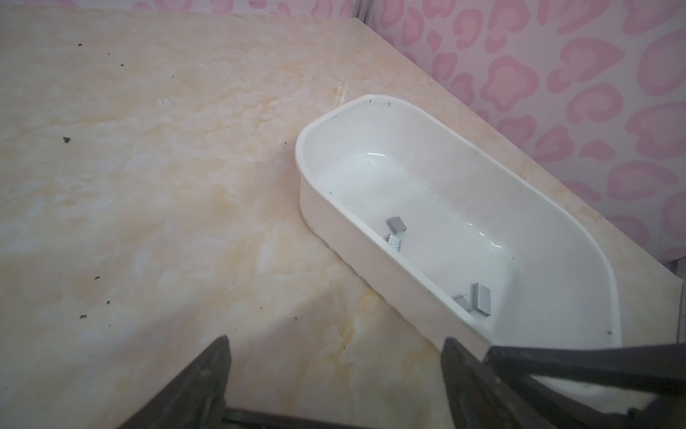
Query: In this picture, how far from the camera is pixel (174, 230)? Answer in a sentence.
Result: The camera sees pixel (174, 230) at a depth of 7.3 inches.
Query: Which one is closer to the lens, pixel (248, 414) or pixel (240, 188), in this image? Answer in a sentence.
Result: For pixel (248, 414) versus pixel (240, 188), closer to the camera is pixel (248, 414).
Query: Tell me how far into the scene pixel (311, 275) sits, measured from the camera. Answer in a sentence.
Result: Looking through the camera, pixel (311, 275) is about 7.6 inches away.
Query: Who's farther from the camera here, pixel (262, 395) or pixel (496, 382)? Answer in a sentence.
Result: Comparing pixel (496, 382) and pixel (262, 395), the more distant object is pixel (262, 395).
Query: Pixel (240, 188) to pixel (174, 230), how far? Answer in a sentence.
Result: The distance from pixel (240, 188) to pixel (174, 230) is 2.4 inches.
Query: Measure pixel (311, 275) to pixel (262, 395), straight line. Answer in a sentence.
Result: As the crow flies, pixel (311, 275) to pixel (262, 395) is 3.1 inches.
